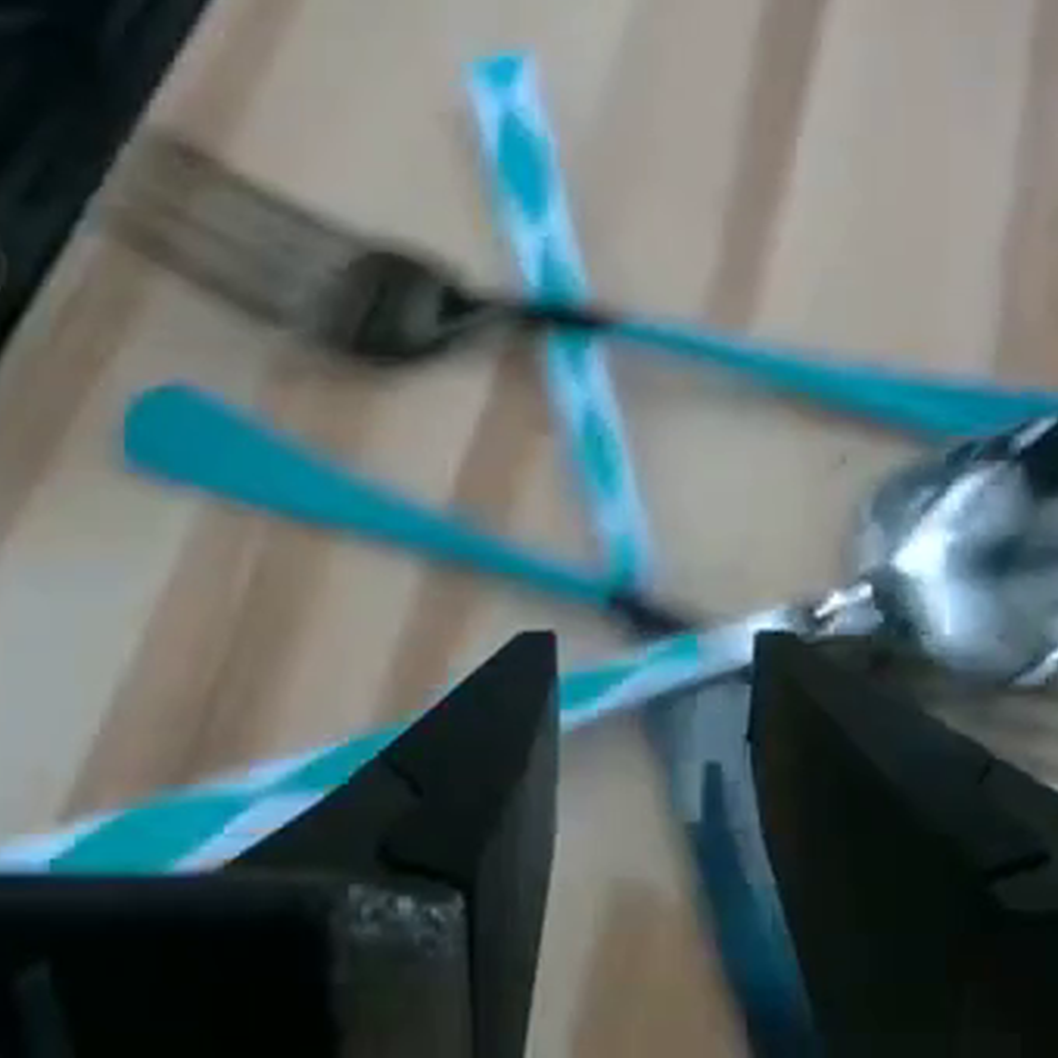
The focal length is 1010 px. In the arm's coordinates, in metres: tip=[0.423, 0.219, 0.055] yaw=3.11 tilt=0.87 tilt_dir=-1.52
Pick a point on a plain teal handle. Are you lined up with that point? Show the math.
Plain teal handle: at (197, 440)
Spot straight below the gripper: (663, 778)
Offset right in the image ≈ -0.082 m
Offset up in the image ≈ 0.060 m
Image right, in the arm's axes = (cos(yaw), sin(yaw)) = (cos(3.11), sin(3.11)) = (-1.000, 0.032)
Image up, in the arm's axes = (-sin(yaw), cos(yaw)) = (-0.032, -1.000)
Move = offset right × image right + offset up × image up = -0.082 × (-1.000, 0.032) + 0.060 × (-0.032, -1.000) = (0.080, -0.063) m
Goal = tip + move = (0.423, 0.219) + (0.080, -0.063) = (0.503, 0.156) m
Distance to move = √(0.080² + (-0.063)²) = 0.102 m
Lined up (within 0.02 m)? 0.102 ≥ 0.02, so no
